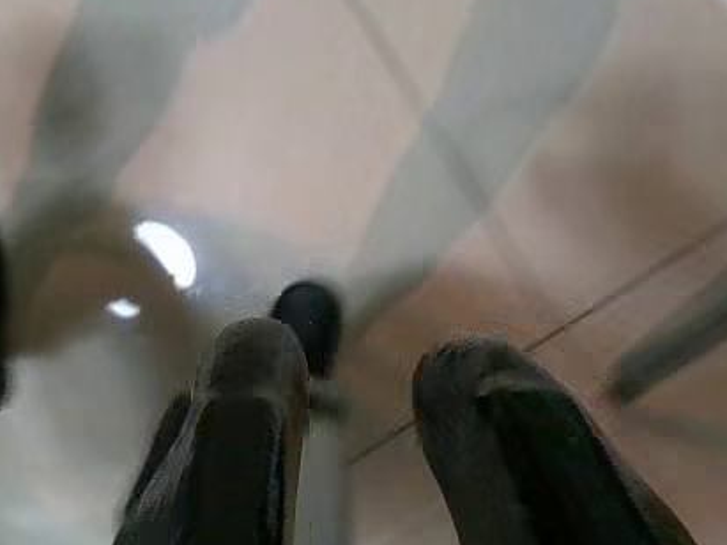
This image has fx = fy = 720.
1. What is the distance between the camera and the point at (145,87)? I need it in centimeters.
62.3 centimeters
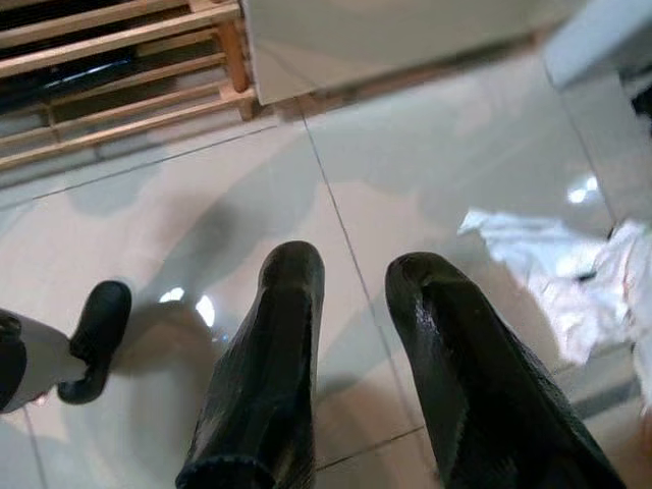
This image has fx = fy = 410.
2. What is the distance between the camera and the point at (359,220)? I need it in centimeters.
72.0 centimeters
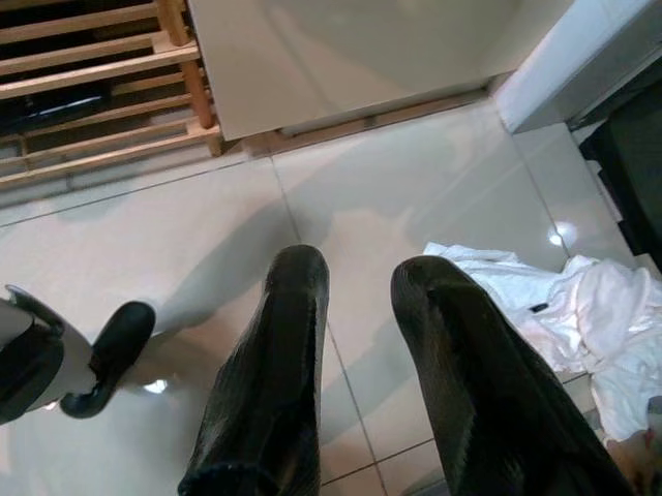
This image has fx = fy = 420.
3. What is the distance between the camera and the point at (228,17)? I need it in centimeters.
44.3 centimeters
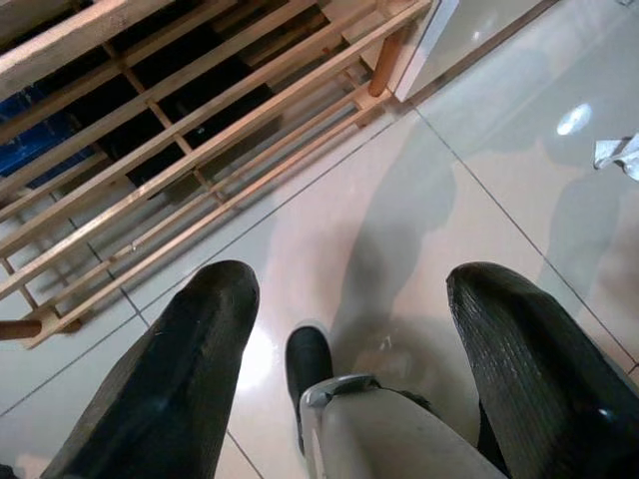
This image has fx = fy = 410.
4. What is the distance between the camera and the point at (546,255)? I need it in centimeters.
68.7 centimeters
